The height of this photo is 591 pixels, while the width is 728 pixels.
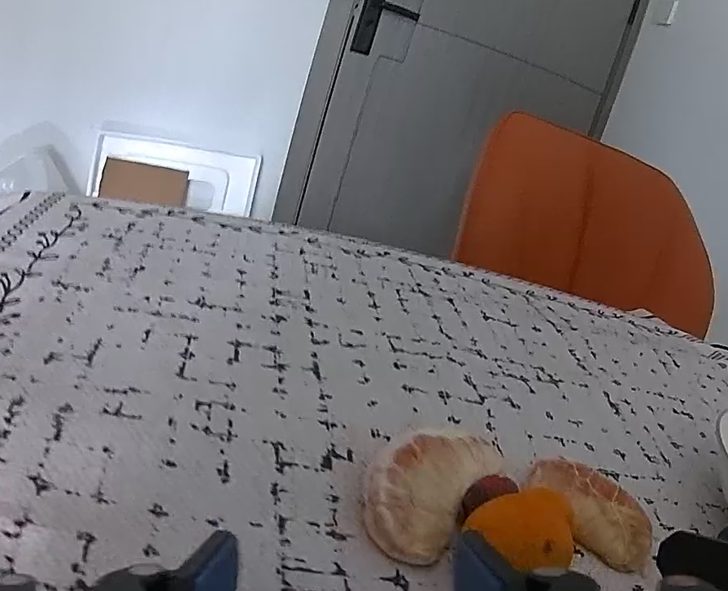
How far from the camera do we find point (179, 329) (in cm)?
30.6

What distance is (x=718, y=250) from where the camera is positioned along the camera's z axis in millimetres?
1208

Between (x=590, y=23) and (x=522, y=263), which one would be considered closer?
(x=522, y=263)

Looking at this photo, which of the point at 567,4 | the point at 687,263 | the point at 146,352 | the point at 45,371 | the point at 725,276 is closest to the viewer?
the point at 45,371

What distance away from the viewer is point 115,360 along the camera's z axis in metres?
0.26

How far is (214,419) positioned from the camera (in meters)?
0.24

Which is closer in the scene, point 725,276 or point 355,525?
point 355,525

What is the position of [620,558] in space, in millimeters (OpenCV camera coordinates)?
(113, 110, 228)

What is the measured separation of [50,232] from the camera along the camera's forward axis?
0.38 metres

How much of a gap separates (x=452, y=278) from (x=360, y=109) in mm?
1249

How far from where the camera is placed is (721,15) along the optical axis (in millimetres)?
1258

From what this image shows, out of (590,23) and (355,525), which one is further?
(590,23)

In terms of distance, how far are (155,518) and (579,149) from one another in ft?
2.69

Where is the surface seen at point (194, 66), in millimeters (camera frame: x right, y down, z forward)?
(-451, -643, 1535)

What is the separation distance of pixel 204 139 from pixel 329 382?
148.0cm

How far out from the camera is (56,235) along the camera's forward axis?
1.233 ft

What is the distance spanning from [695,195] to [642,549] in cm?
132.6

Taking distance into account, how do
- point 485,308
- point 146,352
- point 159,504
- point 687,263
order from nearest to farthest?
point 159,504 < point 146,352 < point 485,308 < point 687,263

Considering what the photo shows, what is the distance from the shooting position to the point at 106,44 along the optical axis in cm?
146.3

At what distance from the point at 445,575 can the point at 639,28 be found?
74.15 inches

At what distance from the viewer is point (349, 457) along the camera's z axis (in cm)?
24.7

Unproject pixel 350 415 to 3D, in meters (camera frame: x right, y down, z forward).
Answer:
(-0.006, 0.054, 0.272)

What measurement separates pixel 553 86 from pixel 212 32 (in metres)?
0.98
